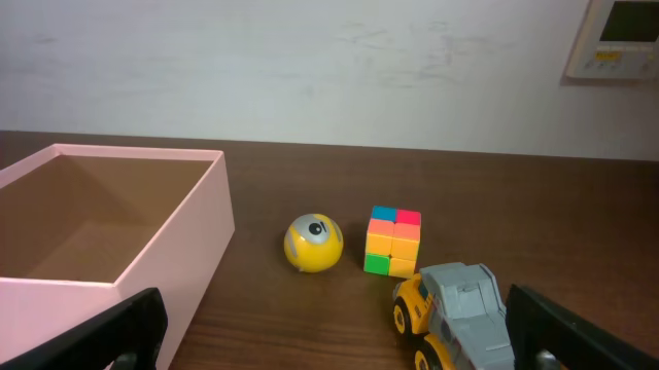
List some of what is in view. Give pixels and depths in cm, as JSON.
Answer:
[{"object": "panel", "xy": [616, 38], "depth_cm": 49.5}, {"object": "yellow ball", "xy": [313, 244], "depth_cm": 30.4}, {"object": "coloured cube", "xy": [392, 239], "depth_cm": 31.3}]

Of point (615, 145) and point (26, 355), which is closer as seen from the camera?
point (26, 355)

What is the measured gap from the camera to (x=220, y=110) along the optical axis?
1.999 ft

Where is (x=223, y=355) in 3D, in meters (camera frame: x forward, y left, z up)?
(0.260, 0.080, -0.134)

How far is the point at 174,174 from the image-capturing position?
357 mm

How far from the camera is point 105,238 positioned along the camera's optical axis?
1.232 feet

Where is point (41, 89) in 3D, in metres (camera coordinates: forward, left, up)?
(0.618, 0.532, 0.176)

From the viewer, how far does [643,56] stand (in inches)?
19.84

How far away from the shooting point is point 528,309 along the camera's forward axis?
0.084 m

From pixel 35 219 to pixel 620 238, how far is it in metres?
0.644

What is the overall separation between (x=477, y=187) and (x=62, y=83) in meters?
0.744

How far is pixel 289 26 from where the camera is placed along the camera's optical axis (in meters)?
0.532

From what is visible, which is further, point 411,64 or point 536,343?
point 411,64

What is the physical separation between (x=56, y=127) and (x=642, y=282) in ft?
3.066

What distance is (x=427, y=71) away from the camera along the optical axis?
54.8 centimetres

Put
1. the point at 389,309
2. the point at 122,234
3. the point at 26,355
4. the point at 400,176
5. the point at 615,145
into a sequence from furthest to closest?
the point at 615,145 > the point at 400,176 > the point at 122,234 > the point at 389,309 > the point at 26,355

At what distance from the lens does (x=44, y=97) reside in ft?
2.048

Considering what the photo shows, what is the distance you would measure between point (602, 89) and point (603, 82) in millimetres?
12
